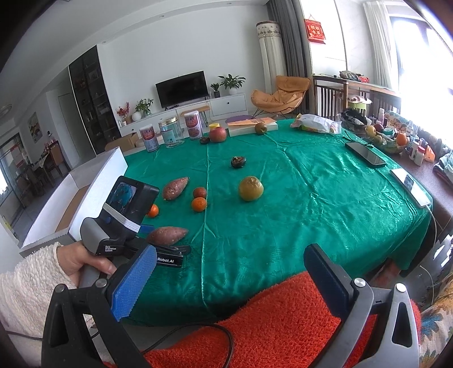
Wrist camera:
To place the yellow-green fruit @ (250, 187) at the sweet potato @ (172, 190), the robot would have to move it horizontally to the left in the image.
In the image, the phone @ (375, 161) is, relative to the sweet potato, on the right.
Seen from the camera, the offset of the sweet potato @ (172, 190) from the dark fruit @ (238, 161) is 0.158 m left, 0.080 m down and 0.072 m back.
